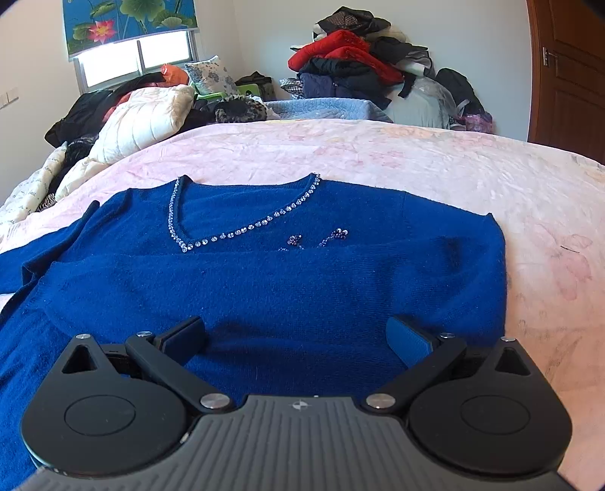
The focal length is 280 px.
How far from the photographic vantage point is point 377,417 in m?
0.051

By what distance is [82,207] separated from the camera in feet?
1.236

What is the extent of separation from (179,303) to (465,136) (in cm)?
49.9

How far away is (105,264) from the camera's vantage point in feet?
0.650

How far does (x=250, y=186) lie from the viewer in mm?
301

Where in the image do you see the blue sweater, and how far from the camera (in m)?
[265, 272], 0.173 m

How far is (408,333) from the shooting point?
10.3 centimetres

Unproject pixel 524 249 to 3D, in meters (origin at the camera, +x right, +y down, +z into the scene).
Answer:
(0.178, -0.003, 0.171)

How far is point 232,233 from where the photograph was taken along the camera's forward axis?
8.92 inches

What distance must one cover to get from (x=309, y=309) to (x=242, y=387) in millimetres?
58

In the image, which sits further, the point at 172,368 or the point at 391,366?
the point at 391,366

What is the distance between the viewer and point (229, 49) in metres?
2.205

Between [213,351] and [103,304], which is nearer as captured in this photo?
[213,351]

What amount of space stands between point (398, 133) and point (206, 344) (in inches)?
17.49

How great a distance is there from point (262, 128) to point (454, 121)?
1481 millimetres

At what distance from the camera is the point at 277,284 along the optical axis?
16.6 centimetres

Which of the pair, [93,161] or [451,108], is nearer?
[93,161]

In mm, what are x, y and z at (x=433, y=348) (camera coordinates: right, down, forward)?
(46, 33, 85)
